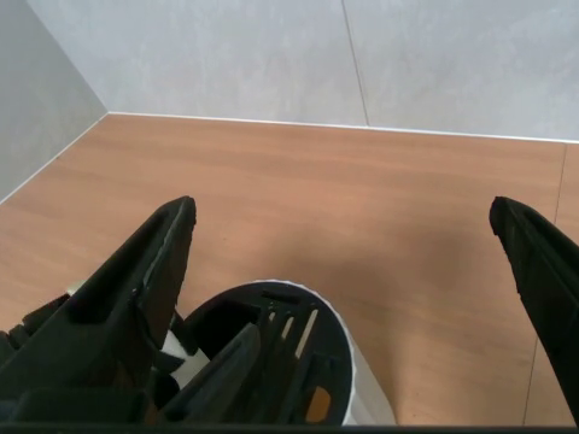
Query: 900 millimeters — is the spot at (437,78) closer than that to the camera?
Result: yes
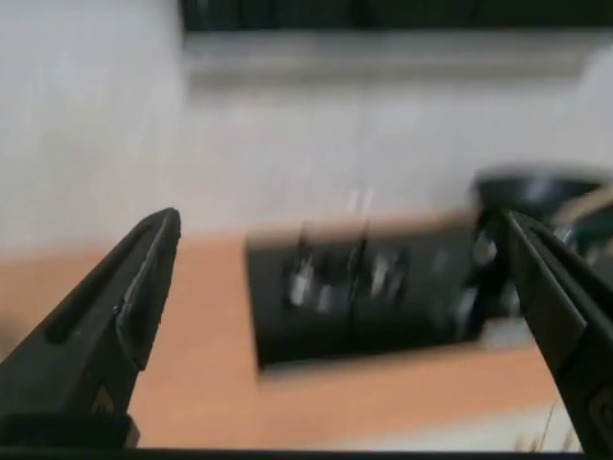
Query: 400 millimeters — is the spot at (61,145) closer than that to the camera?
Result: no
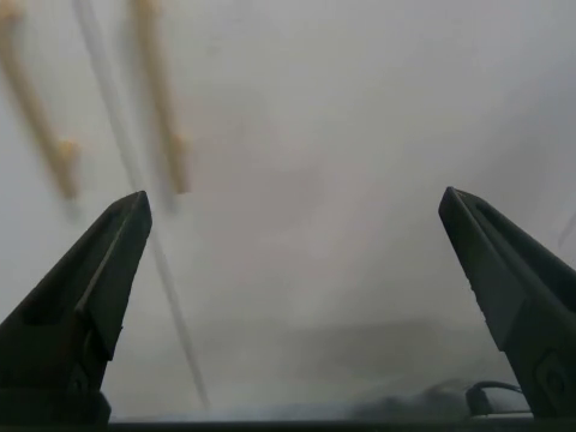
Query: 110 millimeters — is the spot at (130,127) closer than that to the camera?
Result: no
